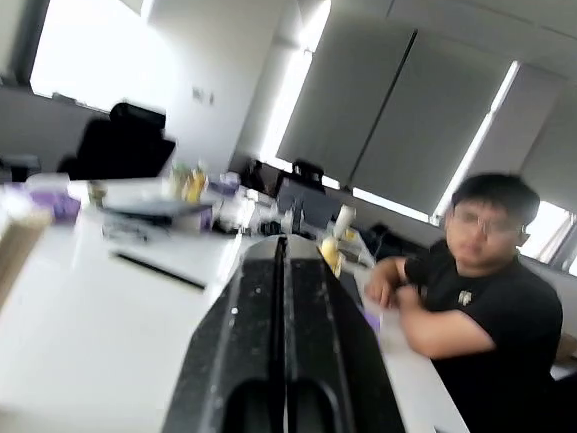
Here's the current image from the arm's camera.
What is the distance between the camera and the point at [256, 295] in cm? 6.6 cm or so.
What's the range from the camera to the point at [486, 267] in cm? 75.7 cm, roughly.
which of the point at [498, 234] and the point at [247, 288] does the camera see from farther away It's the point at [498, 234].
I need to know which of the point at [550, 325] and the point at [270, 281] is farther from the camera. Farther: the point at [550, 325]
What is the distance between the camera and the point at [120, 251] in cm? The point at [120, 251] sits about 62.9 cm away.
